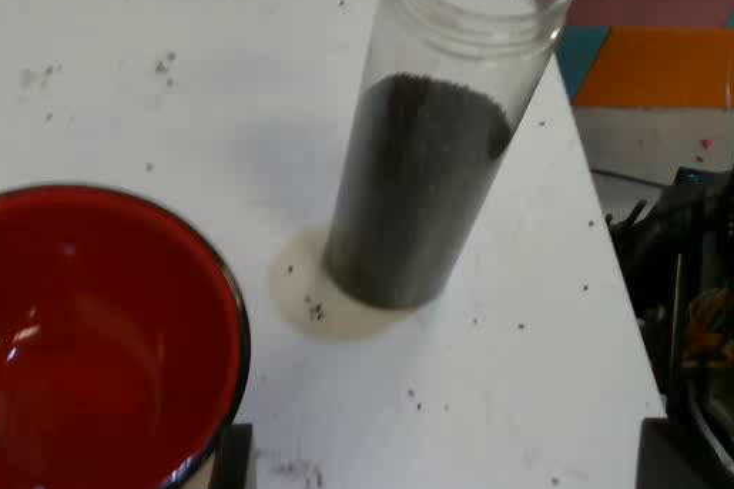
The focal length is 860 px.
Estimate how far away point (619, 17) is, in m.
1.115
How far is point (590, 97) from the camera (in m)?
1.259
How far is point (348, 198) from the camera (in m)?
0.381
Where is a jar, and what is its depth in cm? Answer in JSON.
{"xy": [466, 29], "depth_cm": 27.3}
